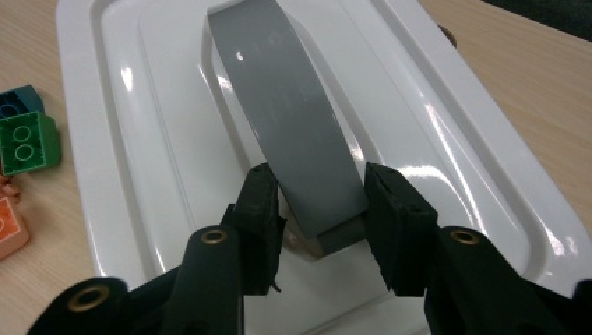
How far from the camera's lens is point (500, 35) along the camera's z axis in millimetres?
322

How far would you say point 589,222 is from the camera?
0.246 meters

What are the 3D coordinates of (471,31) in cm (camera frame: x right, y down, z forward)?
(18.8, -14.6, 32.3)

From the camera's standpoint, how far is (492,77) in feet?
0.987

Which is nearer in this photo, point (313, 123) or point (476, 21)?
point (313, 123)

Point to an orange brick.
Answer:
(7, 226)

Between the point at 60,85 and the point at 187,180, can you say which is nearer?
the point at 187,180

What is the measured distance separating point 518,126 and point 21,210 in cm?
43.7

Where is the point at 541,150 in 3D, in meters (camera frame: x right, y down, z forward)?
(0.221, -0.015, 0.271)

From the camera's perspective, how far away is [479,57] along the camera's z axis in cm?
31.0

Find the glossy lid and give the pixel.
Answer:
(126, 105)

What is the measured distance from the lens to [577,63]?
1.011ft

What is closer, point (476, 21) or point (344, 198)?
point (344, 198)

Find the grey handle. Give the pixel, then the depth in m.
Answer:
(286,105), 0.094 m

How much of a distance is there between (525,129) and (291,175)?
0.286 meters

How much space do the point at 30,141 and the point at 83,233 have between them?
86 mm

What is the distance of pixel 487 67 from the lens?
0.305 meters

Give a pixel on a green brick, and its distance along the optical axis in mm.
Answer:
[27, 143], 242 mm

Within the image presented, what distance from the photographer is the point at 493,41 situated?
1.045 ft

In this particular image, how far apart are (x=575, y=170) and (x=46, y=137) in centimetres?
44.8

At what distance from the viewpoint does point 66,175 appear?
0.256m
